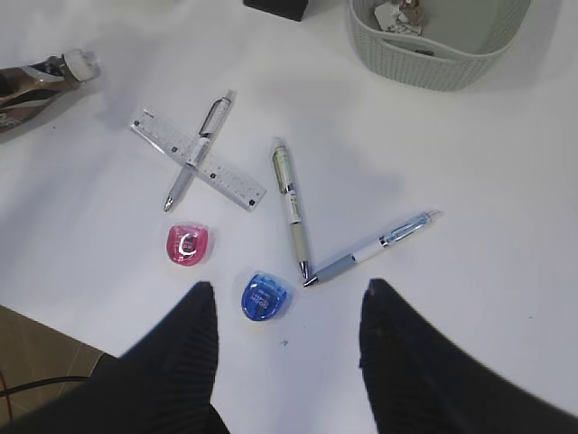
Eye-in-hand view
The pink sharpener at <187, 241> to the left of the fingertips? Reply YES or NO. YES
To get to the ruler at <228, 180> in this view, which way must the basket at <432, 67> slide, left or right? left
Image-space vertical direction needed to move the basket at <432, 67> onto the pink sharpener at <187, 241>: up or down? down
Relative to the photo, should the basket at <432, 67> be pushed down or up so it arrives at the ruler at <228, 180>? down
